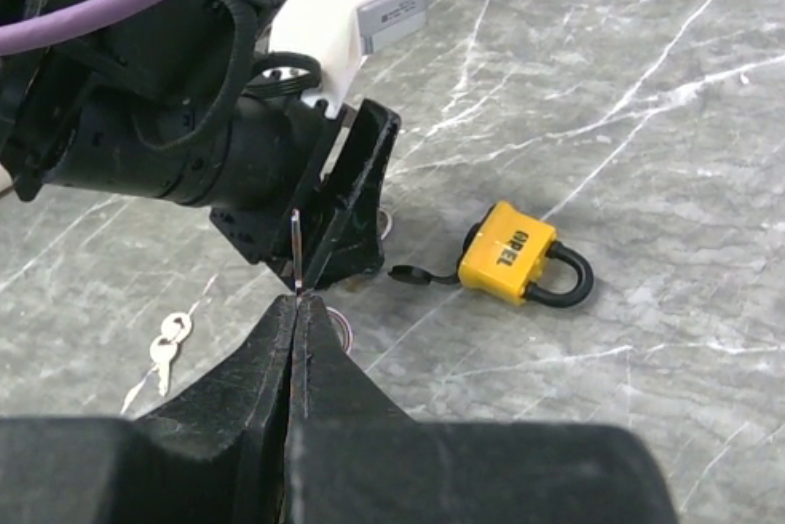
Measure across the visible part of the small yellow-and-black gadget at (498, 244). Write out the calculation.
True size ≈ 5.0 cm
Edge pixels: (489, 292), (506, 203)
Apparent size = √((506 − 489)² + (292 − 203)²) = 91 px
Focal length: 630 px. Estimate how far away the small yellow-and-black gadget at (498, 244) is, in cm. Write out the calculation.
Depth = focal length × true size ÷ apparent size = 630 × 5.0 ÷ 91 = 34.6 cm
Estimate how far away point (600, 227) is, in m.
0.347
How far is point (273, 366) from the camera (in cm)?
9.8
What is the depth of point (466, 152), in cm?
41.2
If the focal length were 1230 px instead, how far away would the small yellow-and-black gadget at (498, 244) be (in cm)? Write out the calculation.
Depth = focal length × true size ÷ apparent size = 1230 × 5.0 ÷ 91 = 67.6 cm
